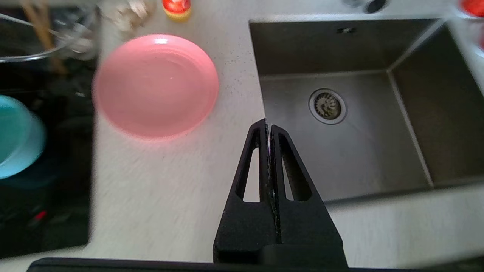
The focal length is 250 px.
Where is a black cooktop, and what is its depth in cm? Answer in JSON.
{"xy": [46, 193], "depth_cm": 35.3}
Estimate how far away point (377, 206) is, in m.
0.410
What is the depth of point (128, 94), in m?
0.414
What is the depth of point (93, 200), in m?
0.357
